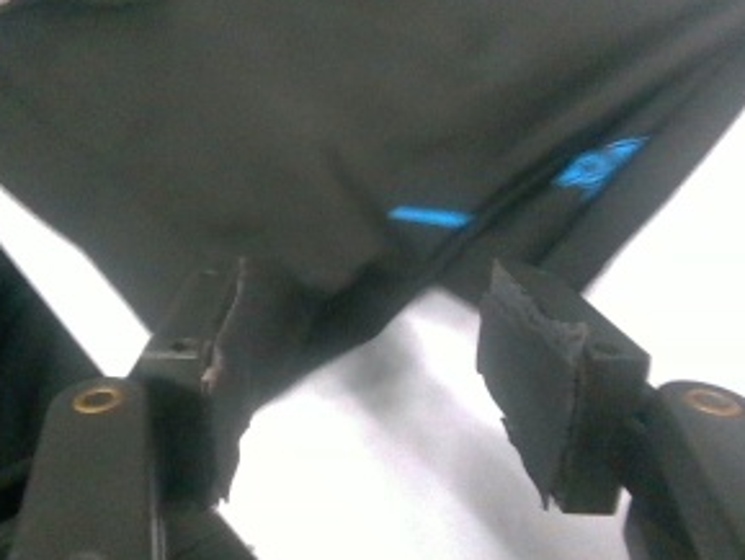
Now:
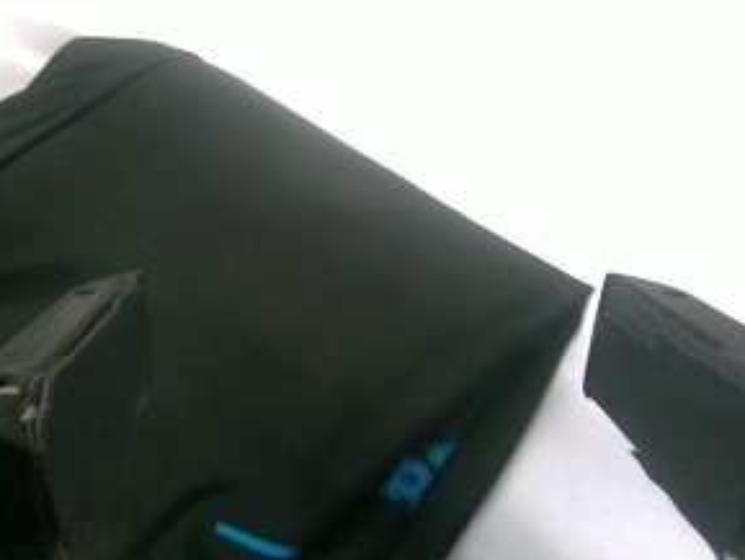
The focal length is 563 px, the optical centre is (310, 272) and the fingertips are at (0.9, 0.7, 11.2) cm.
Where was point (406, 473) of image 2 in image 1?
[581, 166]
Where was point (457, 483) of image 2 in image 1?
[648, 171]
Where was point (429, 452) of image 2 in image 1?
[609, 147]
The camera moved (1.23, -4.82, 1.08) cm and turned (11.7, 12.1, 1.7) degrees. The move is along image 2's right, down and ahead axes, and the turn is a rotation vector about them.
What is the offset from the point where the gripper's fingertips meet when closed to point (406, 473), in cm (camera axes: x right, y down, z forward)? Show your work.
Match in image 1: (581, 166)
Lens distortion: small
Without the rotation = (581, 166) rotated by (-11.7, -12.1, -1.7) degrees = (441, 280)
Parallax in y = 280 − 473 = -193 px
Pixels from centre = 280 − 272 = 8 px
Depth = (focal length × move down − pixels from centre × move ahead) ÷ parallax = (563 × (-4.82) − 8 × 1.08) ÷ (-193) = (-2713.66 − 8.64) ÷ (-193) = -2722.3 ÷ (-193) = 14.1 cm
Right of the camera = (x − centre x) × depth ÷ focal length = (406 − 310) × 14.1 ÷ 563 = 2.4 cm
Down from the camera = (y − centre y) × depth ÷ focal length = (473 − 272) × 14.1 ÷ 563 = 5.0 cm
Offset = (right, down, depth) − fingertips = (2.4, 5.0, 14.1) − (0.9, 0.7, 11.2) = (1.5, 4.3, 2.9) cm
Between the fingers? no
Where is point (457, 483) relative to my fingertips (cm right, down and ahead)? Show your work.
Match in image 1: (648, 171)
Lens distortion: small
Without the rotation = (648, 171) rotated by (-11.7, -12.1, -1.7) degrees = (497, 284)
Parallax in y = 284 − 483 = -199 px
Pixels from centre = 284 − 272 = 12 px
Depth = (focal length × move down − pixels from centre × move ahead) ÷ parallax = (563 × (-4.82) − 12 × 1.08) ÷ (-199) = (-2713.66 − 12.96) ÷ (-199) = -2726.62 ÷ (-199) = 13.7 cm
Right of the camera = (x − centre x) × depth ÷ focal length = (457 − 310) × 13.7 ÷ 563 = 3.6 cm
Down from the camera = (y − centre y) × depth ÷ focal length = (483 − 272) × 13.7 ÷ 563 = 5.1 cm
Offset = (right, down, depth) − fingertips = (3.6, 5.1, 13.7) − (0.9, 0.7, 11.2) = (2.7, 4.4, 2.5) cm
Between the fingers? no
